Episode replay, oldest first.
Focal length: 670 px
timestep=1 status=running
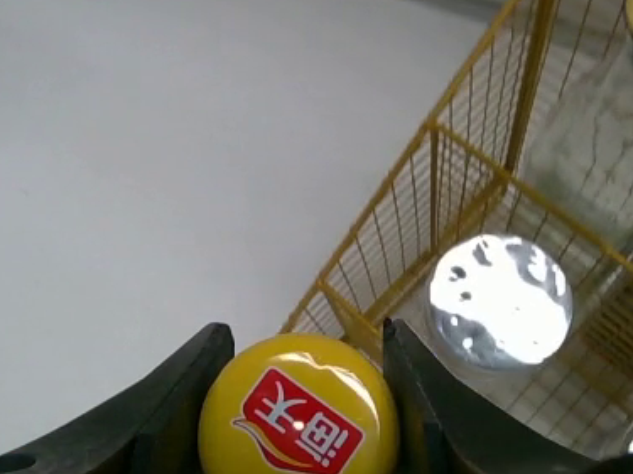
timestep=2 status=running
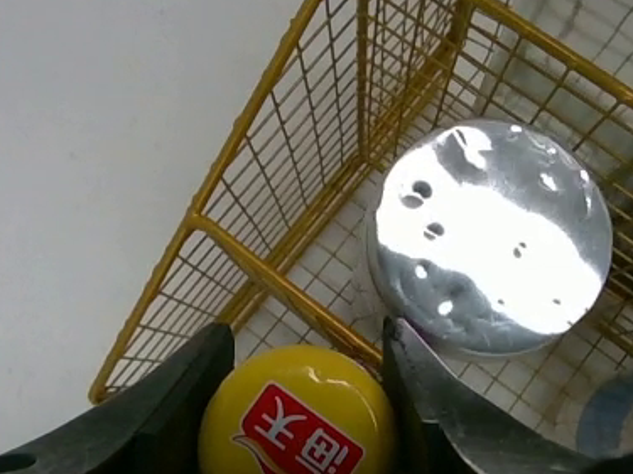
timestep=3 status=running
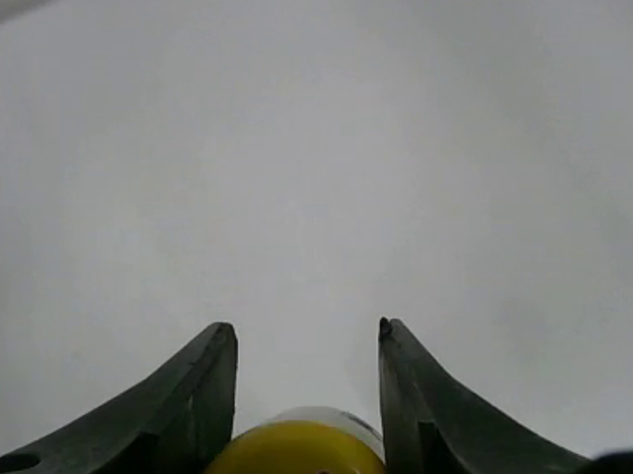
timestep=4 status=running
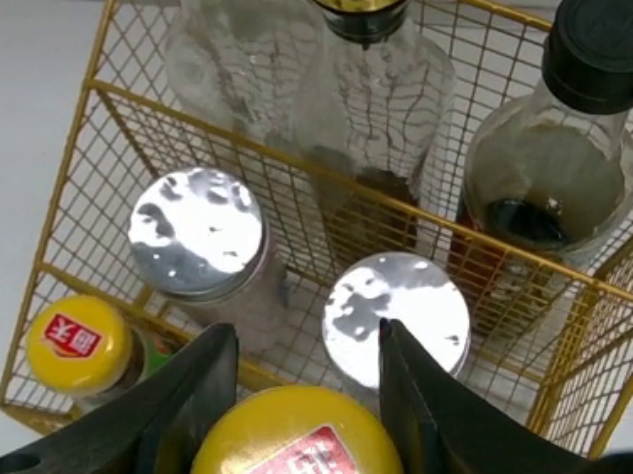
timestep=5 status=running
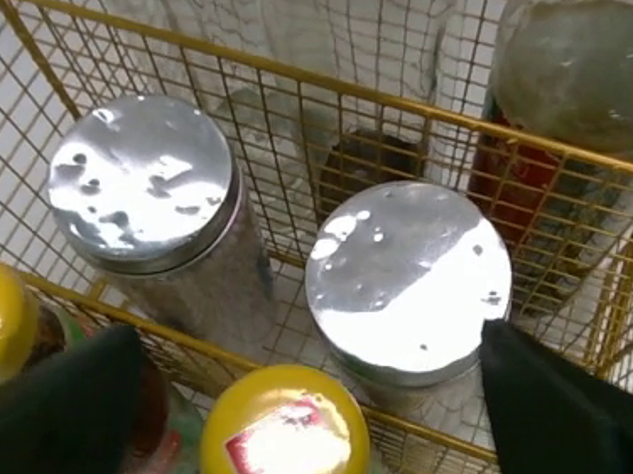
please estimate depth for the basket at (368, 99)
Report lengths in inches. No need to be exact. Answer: 7 inches.
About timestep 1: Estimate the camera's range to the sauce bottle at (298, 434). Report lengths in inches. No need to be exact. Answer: 4 inches.
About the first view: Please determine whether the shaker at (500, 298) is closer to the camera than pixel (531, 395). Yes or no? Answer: Yes.
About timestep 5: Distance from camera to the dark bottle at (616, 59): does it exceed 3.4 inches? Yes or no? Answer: Yes.
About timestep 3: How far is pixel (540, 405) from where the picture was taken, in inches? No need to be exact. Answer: 16 inches.
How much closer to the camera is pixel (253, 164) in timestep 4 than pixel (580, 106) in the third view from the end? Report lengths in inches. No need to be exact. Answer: 8 inches.
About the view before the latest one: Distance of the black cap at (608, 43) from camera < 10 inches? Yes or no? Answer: Yes.
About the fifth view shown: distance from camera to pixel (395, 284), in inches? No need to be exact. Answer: 7 inches.
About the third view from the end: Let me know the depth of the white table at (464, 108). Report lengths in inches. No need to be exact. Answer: 20 inches.
